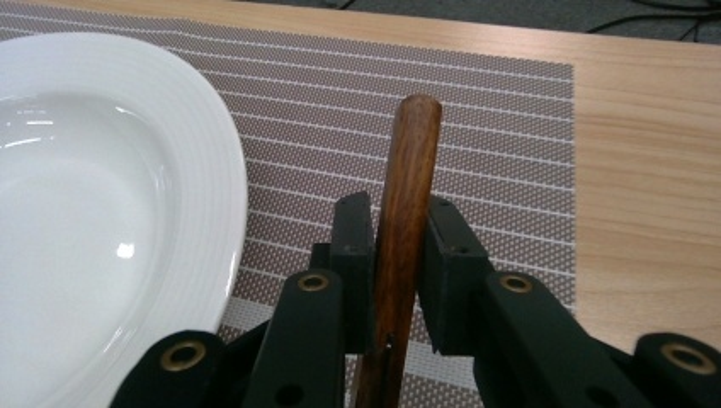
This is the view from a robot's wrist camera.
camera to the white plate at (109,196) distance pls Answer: 16.7 cm.
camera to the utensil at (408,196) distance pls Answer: 8.4 cm.
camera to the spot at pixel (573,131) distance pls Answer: 17.2 cm.
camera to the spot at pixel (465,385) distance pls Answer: 12.8 cm.
